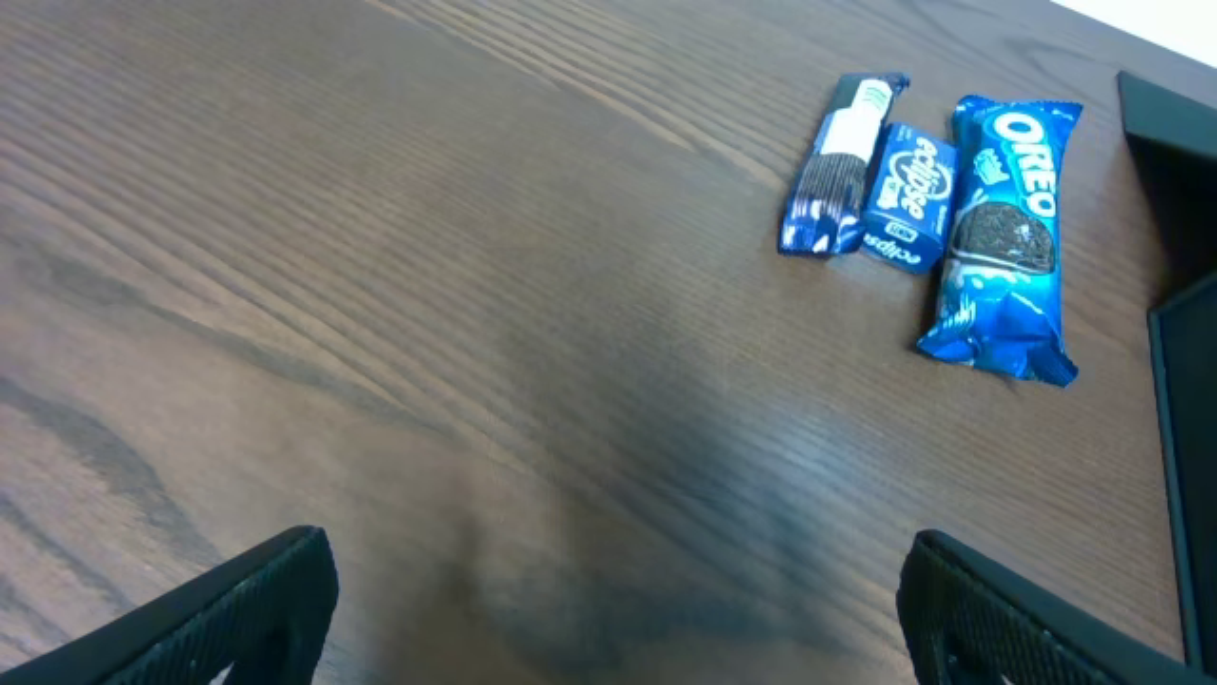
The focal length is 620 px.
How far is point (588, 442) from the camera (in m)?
0.21
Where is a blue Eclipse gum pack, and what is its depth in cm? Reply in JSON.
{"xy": [906, 215], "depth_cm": 26.6}
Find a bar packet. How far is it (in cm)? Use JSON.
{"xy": [822, 225], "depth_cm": 25.8}
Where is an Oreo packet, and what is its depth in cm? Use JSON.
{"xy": [995, 333], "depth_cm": 23.0}
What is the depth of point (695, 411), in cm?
22.3
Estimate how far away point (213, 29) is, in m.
0.28
